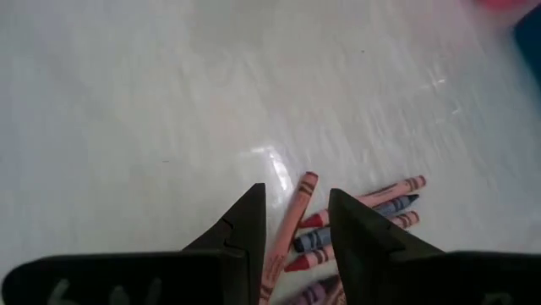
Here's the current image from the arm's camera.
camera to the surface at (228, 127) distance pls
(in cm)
Approximately 16.5 cm.

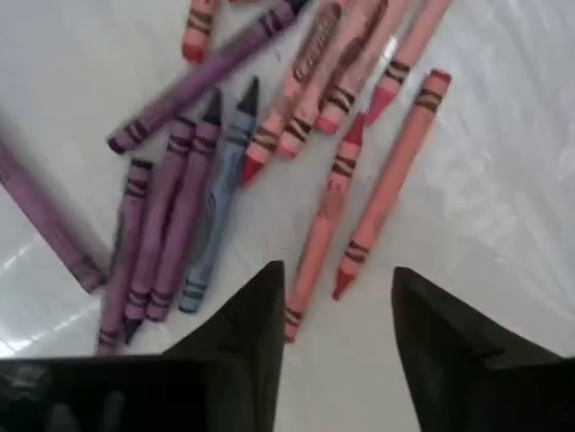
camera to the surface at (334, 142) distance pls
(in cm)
Approximately 14.4 cm.

